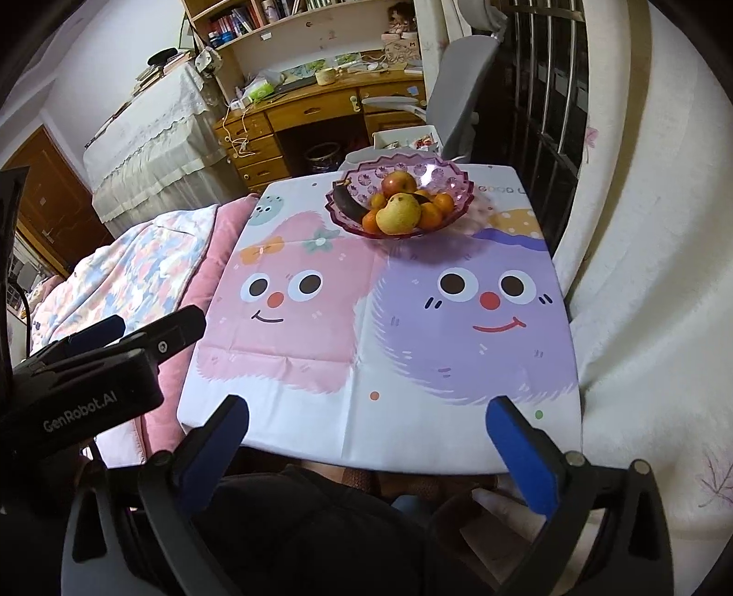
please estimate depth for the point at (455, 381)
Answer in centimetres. approx. 35.7 centimetres
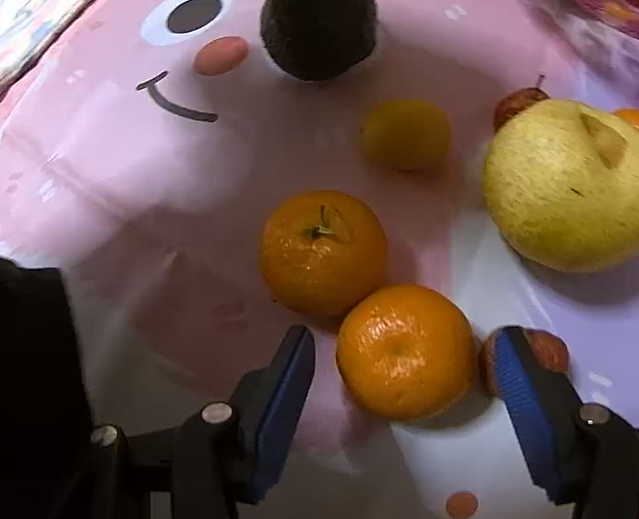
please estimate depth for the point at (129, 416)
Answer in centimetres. approx. 15.5 centimetres
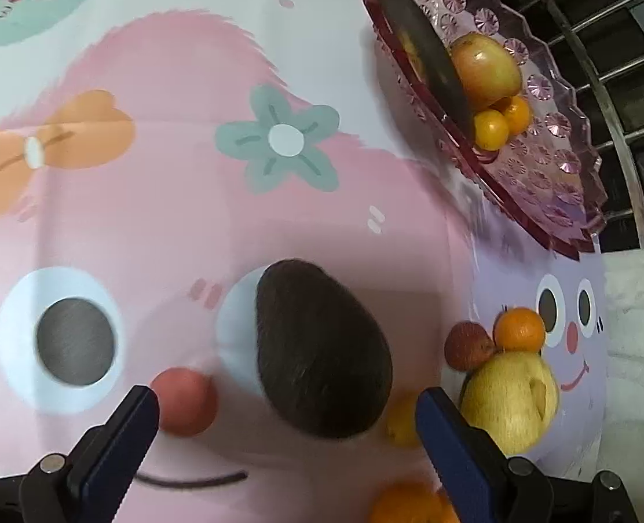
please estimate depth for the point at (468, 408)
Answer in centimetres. approx. 19.4 centimetres
